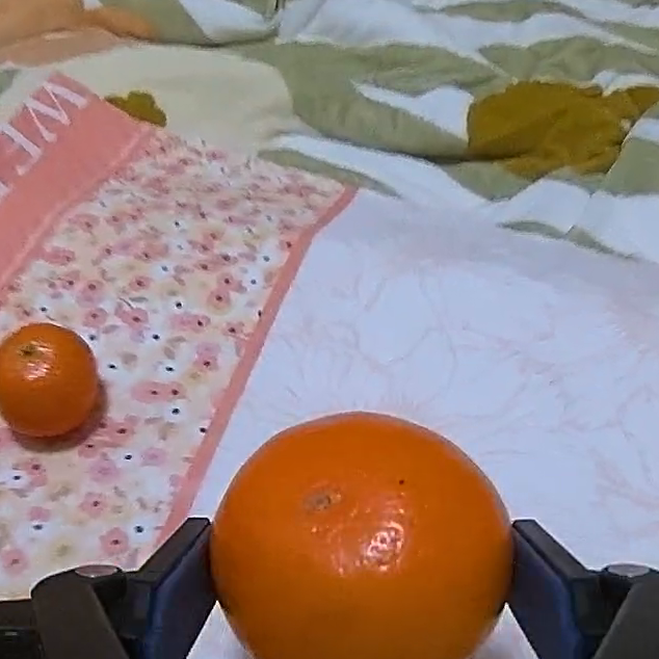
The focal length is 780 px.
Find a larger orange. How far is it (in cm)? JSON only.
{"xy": [359, 548], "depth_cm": 11.5}
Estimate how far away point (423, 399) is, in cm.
25.9
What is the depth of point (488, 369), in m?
0.268
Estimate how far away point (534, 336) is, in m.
0.278
